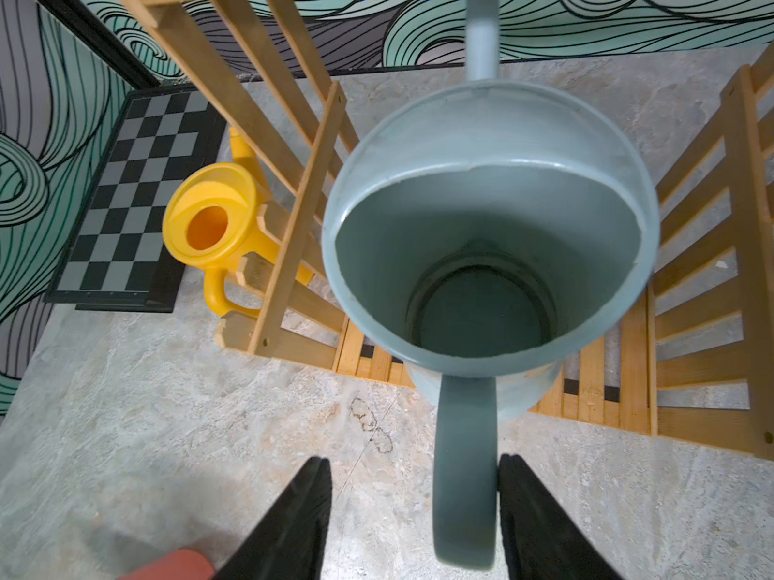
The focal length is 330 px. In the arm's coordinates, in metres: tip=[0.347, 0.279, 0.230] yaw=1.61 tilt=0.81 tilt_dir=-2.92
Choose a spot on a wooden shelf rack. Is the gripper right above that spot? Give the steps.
Wooden shelf rack: pixel (750, 250)
Spot straight below the gripper: (455, 428)
Gap right in the picture ≈ 0.171 m
Gap up in the picture ≈ 0.093 m
Picture right, in the arm's axes = (cos(yaw), sin(yaw)) = (cos(1.61), sin(1.61)) = (-0.039, 0.999)
Picture up, in the arm's axes = (-sin(yaw), cos(yaw)) = (-0.999, -0.039)
Move = gap right × picture right + gap up × picture up = 0.171 × (-0.039, 0.999) + 0.093 × (-0.999, -0.039) = (-0.100, 0.167) m
New position = tip + move = (0.347, 0.279) + (-0.100, 0.167) = (0.247, 0.446) m
Distance to move = √((-0.100)² + 0.167²) = 0.195 m
Lined up (within 0.02 m)? 0.195 ≥ 0.02, so no
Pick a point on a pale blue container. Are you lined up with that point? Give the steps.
Pale blue container: pixel (487, 150)
Spot straight below the gripper: (455, 428)
Gap right in the picture ≈ 0.028 m
Gap up in the picture ≈ 0.091 m
Picture right, in the arm's axes = (cos(yaw), sin(yaw)) = (cos(1.61), sin(1.61)) = (-0.039, 0.999)
Picture up, in the arm's axes = (-sin(yaw), cos(yaw)) = (-0.999, -0.039)
Move = gap right × picture right + gap up × picture up = 0.028 × (-0.039, 0.999) + 0.091 × (-0.999, -0.039) = (-0.092, 0.024) m
New position = tip + move = (0.347, 0.279) + (-0.092, 0.024) = (0.255, 0.303) m
Distance to move = √((-0.092)² + 0.024²) = 0.095 m
Lined up (within 0.02 m)? 0.095 ≥ 0.02, so no
